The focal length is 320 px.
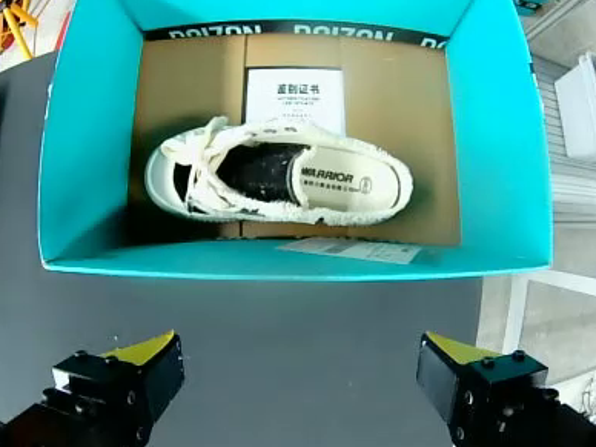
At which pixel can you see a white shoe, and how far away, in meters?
(280,177), 0.266 meters

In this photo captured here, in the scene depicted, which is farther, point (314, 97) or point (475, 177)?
point (314, 97)

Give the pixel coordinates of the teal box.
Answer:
(88, 108)

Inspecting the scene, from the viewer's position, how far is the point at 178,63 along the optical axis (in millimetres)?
344

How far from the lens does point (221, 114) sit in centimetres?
34.7

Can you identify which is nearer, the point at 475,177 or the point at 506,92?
the point at 506,92

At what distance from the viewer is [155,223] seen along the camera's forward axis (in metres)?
0.34

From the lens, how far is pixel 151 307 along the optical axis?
0.35m

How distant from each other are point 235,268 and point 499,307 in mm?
1248

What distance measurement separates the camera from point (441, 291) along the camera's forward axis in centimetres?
34.7

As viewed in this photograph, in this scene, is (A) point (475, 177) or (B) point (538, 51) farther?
(B) point (538, 51)

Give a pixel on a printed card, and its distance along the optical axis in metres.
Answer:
(288,96), 0.347 metres

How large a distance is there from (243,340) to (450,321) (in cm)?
24.7

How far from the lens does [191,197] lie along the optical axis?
279 mm

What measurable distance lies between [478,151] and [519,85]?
9.4 cm

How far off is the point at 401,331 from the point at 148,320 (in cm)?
30.1

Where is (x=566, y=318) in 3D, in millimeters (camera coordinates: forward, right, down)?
(1066, 1240, 439)

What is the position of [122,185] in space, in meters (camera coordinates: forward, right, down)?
(0.325, -0.198, -0.044)

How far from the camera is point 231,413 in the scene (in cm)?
34.9

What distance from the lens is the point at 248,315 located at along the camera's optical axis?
0.35 metres
